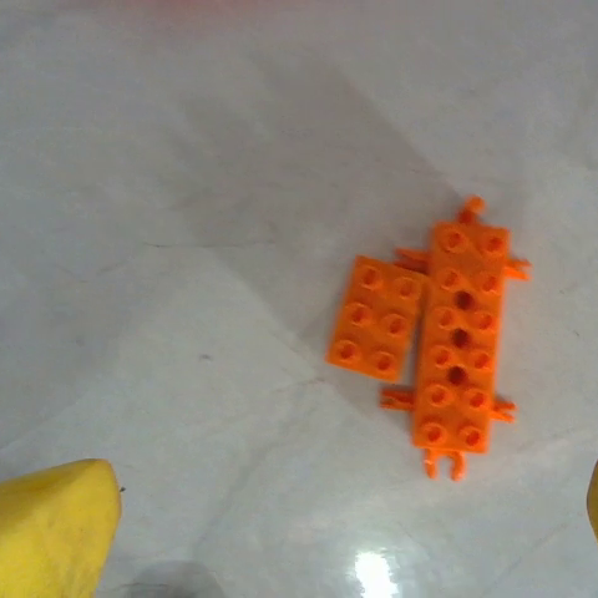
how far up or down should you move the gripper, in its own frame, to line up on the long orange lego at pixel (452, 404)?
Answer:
down: 0.056 m
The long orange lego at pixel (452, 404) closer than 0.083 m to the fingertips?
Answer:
no
